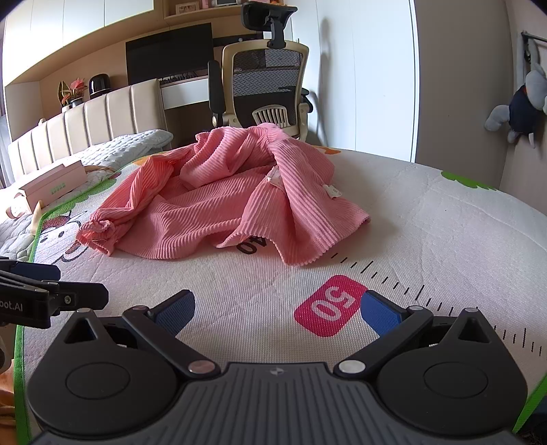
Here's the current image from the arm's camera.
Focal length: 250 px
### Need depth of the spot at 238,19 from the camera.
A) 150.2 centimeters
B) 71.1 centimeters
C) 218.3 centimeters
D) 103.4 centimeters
A

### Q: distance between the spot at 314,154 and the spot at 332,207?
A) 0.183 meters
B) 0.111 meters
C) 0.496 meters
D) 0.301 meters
B

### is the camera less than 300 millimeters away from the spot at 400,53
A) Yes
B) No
B

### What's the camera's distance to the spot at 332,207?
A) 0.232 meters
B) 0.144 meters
A

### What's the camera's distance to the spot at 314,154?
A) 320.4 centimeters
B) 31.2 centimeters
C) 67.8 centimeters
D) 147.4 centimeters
B

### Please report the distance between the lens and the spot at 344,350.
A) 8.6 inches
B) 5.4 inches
B

